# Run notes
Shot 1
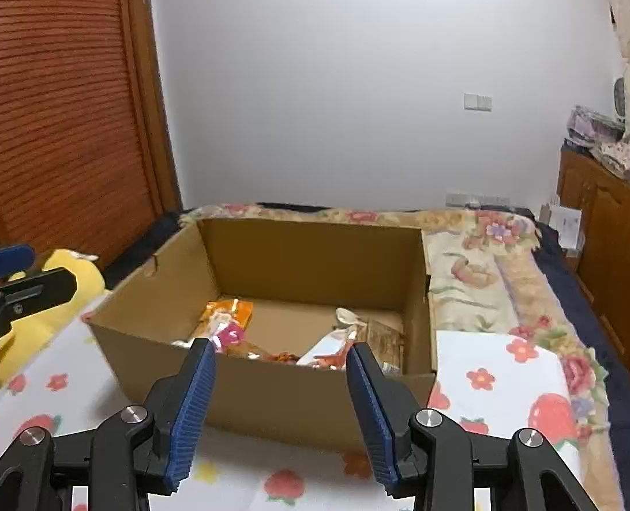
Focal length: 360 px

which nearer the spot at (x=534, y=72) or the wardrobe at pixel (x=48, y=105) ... the wardrobe at pixel (x=48, y=105)
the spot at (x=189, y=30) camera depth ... 1.8 m
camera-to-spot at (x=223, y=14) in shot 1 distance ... 1.7 m
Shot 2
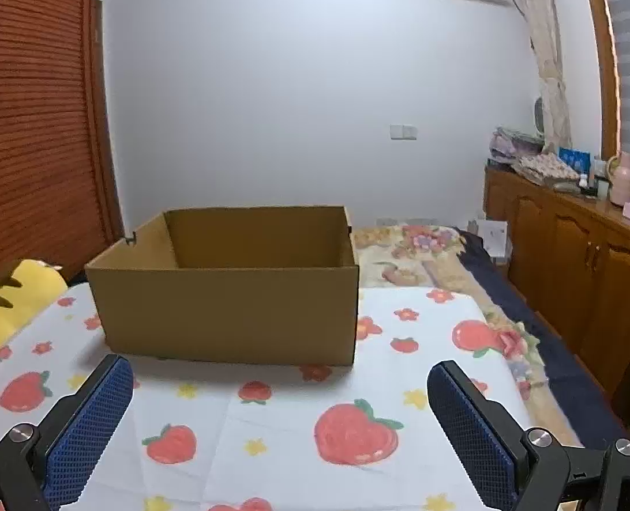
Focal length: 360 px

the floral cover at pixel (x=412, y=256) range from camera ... 1.4 m
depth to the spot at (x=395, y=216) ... 2.3 m
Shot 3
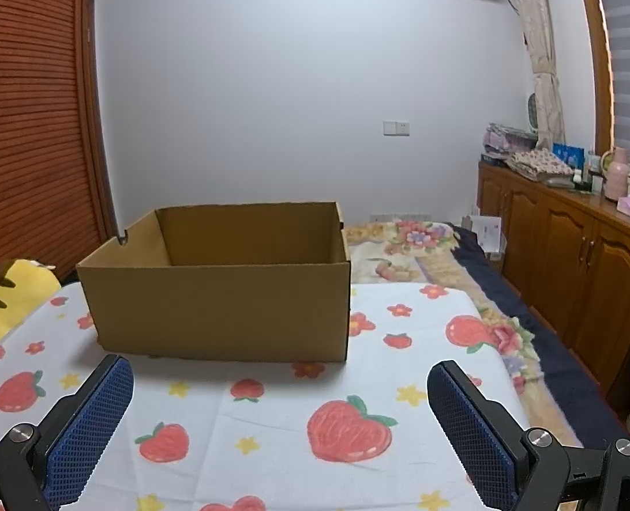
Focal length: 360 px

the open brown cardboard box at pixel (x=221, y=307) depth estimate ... 0.4 m
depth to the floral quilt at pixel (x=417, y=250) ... 1.4 m
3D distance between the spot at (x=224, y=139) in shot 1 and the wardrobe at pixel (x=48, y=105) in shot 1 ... 1.5 m
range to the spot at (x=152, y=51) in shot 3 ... 1.9 m
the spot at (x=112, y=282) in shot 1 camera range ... 0.9 m
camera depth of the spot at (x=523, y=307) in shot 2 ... 1.0 m
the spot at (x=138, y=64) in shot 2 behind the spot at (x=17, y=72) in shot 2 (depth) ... 1.2 m
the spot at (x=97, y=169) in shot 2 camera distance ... 1.2 m
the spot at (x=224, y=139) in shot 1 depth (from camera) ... 2.2 m
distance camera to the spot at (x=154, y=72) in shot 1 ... 1.9 m
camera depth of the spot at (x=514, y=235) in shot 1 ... 1.2 m
